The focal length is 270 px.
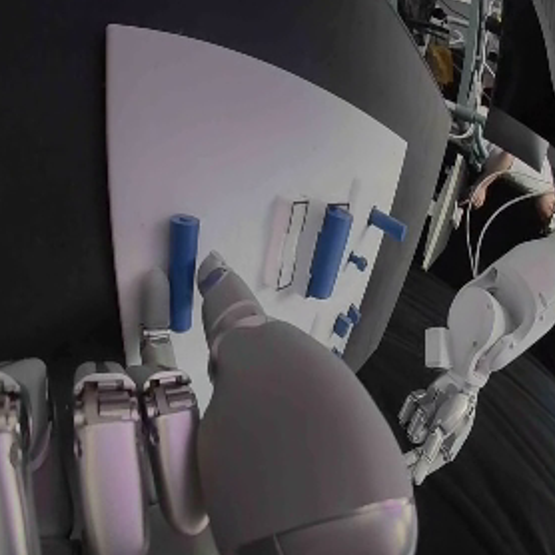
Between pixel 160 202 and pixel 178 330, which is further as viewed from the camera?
pixel 178 330

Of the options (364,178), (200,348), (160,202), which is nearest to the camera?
(160,202)

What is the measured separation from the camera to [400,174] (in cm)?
39.6

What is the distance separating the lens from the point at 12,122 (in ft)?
0.192

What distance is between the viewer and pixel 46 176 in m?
0.074

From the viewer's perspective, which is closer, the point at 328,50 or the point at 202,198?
the point at 202,198

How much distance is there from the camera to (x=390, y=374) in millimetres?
1283

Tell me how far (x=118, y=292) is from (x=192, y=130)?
7.2 cm

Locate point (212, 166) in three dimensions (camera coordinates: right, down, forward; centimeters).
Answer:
(-3.2, -4.7, 13.5)

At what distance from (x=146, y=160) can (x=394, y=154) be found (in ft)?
1.077

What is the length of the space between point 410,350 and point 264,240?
5.058 feet

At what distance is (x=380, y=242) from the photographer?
41.0 cm

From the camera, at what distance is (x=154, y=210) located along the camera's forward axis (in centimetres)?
11.5

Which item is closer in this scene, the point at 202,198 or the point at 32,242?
the point at 32,242

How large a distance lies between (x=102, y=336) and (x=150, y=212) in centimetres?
5.6

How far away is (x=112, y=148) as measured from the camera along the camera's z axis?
0.090m

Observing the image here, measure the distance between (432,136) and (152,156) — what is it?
56.8 centimetres

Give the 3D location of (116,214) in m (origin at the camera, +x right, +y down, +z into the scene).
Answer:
(-0.067, -0.024, 0.100)

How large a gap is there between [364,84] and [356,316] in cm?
23.9

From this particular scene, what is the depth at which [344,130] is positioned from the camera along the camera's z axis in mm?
224

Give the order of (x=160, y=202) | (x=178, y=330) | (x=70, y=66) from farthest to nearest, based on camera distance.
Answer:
(x=178, y=330) > (x=160, y=202) > (x=70, y=66)

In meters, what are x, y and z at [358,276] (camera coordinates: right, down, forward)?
(0.114, -0.003, 0.376)

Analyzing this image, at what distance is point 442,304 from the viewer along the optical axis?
200.1 centimetres
